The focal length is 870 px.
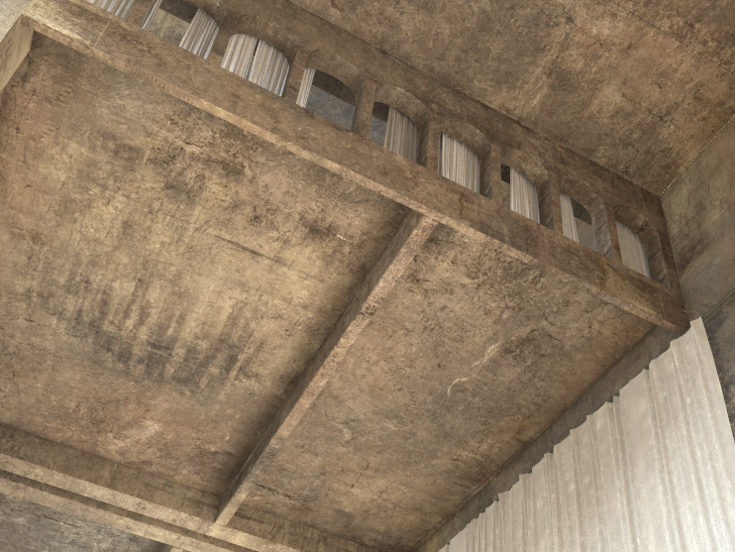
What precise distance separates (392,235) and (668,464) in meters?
4.15

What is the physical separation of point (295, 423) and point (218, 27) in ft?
17.1

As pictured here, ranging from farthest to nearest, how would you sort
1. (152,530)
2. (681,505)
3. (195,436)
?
1. (152,530)
2. (195,436)
3. (681,505)

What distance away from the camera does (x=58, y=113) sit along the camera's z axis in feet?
32.7

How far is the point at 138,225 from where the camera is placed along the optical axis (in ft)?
35.7

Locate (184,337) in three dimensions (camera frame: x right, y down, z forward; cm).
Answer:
(-252, 85, 1207)

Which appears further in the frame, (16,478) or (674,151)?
(16,478)

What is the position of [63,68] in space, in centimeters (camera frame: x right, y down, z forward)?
(-318, -213, 963)

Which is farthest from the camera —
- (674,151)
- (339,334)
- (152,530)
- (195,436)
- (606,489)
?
(152,530)

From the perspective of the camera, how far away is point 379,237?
35.1ft

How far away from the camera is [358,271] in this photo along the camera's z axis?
36.3ft

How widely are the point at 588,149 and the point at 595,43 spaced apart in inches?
58.1

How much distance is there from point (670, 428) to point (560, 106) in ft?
14.9

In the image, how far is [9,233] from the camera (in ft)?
36.5

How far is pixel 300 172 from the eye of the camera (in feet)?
33.5

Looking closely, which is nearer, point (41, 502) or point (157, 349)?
point (157, 349)

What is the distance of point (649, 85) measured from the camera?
38.1 ft

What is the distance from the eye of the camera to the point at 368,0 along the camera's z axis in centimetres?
1122

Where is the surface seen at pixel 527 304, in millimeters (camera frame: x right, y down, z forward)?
(2043, 371, 11192)

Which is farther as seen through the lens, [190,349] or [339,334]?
[190,349]

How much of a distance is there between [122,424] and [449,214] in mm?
6684

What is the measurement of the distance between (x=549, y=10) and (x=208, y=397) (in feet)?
22.8

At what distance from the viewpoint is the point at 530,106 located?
11920 mm
